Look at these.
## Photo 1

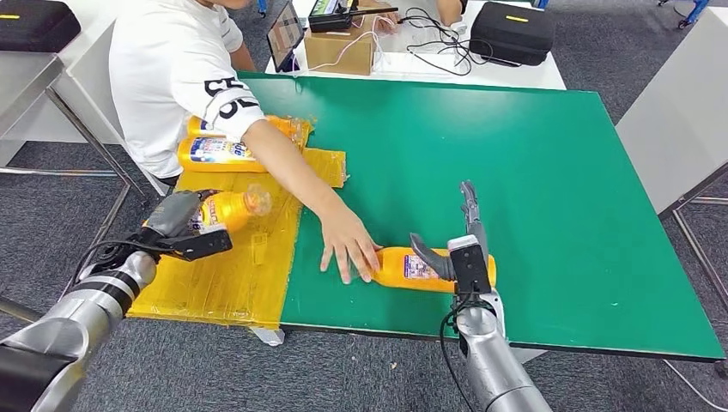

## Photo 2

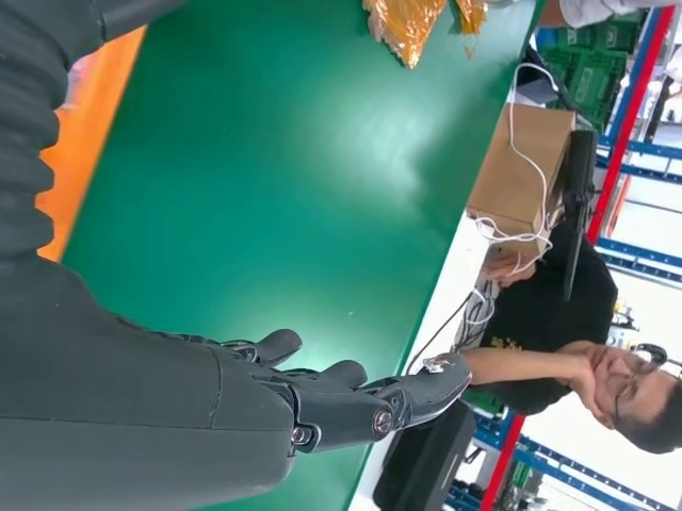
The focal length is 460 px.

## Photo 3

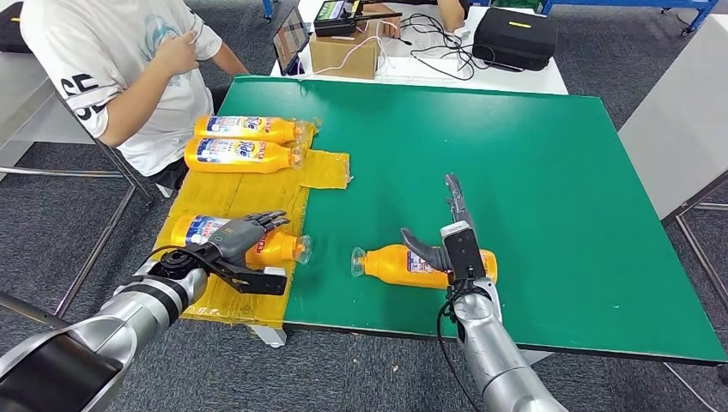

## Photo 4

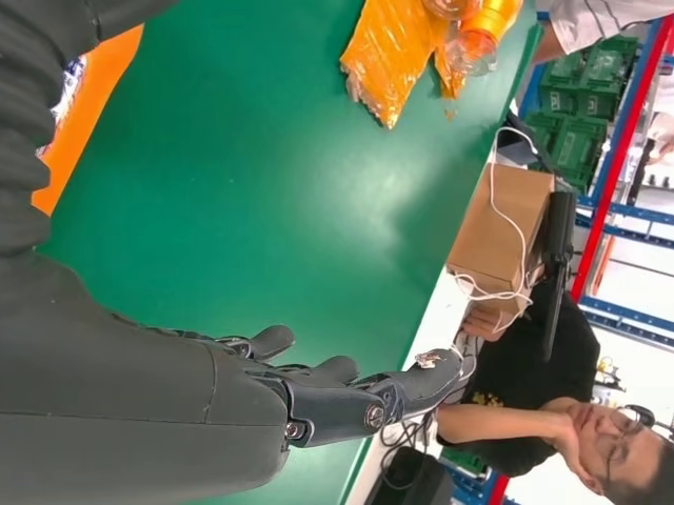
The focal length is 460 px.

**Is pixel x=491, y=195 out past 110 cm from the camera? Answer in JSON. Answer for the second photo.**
{"answer": false}

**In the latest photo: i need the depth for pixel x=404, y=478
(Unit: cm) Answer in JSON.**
{"answer_cm": 79.7}

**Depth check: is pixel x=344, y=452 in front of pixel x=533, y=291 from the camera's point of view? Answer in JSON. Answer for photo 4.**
{"answer": true}

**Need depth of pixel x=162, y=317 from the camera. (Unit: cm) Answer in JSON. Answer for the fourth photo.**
{"answer_cm": 31.4}

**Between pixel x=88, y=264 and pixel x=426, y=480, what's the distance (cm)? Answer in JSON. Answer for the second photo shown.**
{"answer_cm": 74.1}

